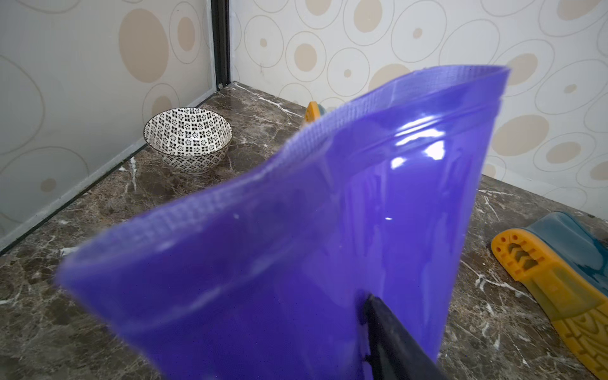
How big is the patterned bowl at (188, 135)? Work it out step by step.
Real size ~ 12.2 cm
Edges: (155, 116), (223, 157)
Size in the image = sqrt((223 - 155)**2 + (157 - 116)**2) = 79 px
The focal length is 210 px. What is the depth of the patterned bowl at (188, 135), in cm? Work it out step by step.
Depth = focal length * real size / size in the image = 210 * 12.2 / 79 = 32.4 cm
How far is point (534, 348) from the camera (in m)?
0.29
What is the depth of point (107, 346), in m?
0.19
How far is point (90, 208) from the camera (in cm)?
26.8
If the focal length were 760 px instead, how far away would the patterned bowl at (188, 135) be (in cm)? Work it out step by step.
Depth = focal length * real size / size in the image = 760 * 12.2 / 79 = 117.4 cm
